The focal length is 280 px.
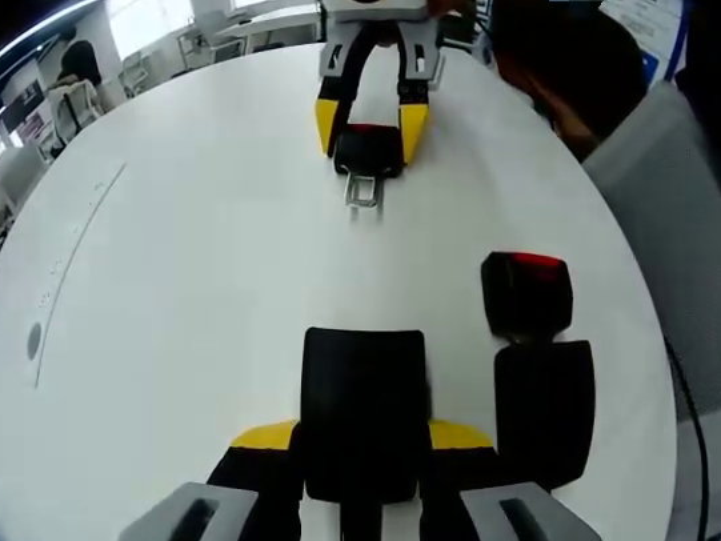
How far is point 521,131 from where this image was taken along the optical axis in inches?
10.28

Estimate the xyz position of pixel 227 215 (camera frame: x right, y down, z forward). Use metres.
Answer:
(-0.099, -0.042, 0.192)

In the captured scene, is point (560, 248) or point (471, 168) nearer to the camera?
point (560, 248)

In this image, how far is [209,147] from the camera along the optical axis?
0.816ft

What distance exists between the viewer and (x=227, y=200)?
0.659 feet

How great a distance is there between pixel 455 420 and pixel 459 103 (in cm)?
33.6

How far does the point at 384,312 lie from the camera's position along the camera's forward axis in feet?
0.494

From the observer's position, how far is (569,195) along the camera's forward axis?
206 millimetres

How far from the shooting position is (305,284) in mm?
160

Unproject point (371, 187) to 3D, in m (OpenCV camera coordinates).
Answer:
(0.008, -0.061, 0.199)

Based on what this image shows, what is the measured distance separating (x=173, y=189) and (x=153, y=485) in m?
0.241

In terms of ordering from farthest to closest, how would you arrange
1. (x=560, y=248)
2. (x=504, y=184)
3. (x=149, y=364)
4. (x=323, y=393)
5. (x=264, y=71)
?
(x=264, y=71) > (x=504, y=184) > (x=560, y=248) > (x=149, y=364) > (x=323, y=393)

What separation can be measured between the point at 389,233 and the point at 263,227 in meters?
0.086

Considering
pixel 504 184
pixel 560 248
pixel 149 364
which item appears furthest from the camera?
pixel 504 184

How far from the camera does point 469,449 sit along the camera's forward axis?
71 millimetres

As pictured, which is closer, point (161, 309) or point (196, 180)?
point (161, 309)

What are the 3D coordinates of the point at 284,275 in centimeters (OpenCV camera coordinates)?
(-4.5, 0.3, 16.4)

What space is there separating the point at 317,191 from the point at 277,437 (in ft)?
0.543

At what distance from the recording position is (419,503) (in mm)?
97

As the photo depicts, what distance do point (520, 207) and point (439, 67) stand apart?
0.415ft

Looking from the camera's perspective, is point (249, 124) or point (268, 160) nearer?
point (268, 160)

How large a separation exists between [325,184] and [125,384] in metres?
0.202

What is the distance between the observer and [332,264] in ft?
0.548
